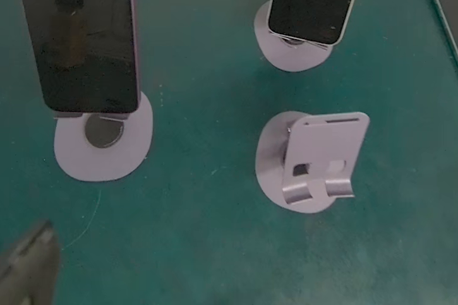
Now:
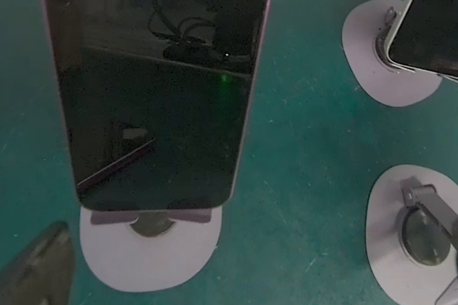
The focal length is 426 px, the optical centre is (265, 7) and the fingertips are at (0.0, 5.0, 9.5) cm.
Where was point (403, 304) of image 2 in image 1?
[278, 204]
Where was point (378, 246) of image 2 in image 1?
[264, 164]
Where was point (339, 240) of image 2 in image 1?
[235, 158]
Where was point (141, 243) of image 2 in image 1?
[93, 151]
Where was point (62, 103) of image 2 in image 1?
[35, 59]
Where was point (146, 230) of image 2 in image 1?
[97, 142]
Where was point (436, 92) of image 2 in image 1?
[324, 62]
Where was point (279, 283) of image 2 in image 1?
[188, 184]
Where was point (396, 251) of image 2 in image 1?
[277, 168]
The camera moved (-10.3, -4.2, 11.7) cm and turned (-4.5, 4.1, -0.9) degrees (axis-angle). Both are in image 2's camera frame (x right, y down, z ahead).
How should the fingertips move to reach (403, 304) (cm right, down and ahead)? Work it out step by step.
Match in image 1: (278, 204)
Lens distortion: small
Corrected for the turn = (278, 204) rotated by (4.5, -4.1, 0.9) degrees = (245, 165)
Disparity in x = 245 - 403 = -158 px
Pixels from centre = 245 - 265 = -20 px
Depth = (focal length × move right - pixels from centre × move ahead) / disparity = (426 × (-10.3) - (-20) × 11.7) / (-158) = (-4387.8 - (-234)) / (-158) = -4153.8 / (-158) = 26.3 cm
Right of the camera ≈ 8.6 cm
Down from the camera ≈ 17.3 cm
Offset = (right, down, depth) - fingertips = (8.6, 17.3, 26.3) - (0.0, 5.0, 9.5) = (8.6, 12.3, 16.8) cm
Between the fingers? no
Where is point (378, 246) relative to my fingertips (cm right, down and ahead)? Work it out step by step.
Match in image 1: (264, 164)
Lens distortion: small
Corrected for the turn = (264, 164) rotated by (4.5, -4.1, 0.9) degrees = (232, 127)
Disparity in x = 232 - 378 = -146 px
Pixels from centre = 232 - 265 = -33 px
Depth = (focal length × move right - pixels from centre × move ahead) / disparity = (426 × (-10.3) - (-33) × 11.7) / (-146) = (-4387.8 - (-386.1)) / (-146) = -4001.7 / (-146) = 27.4 cm
Right of the camera ≈ 7.3 cm
Down from the camera ≈ 14.5 cm
Offset = (right, down, depth) - fingertips = (7.3, 14.5, 27.4) - (0.0, 5.0, 9.5) = (7.3, 9.5, 17.9) cm
Between the fingers? no
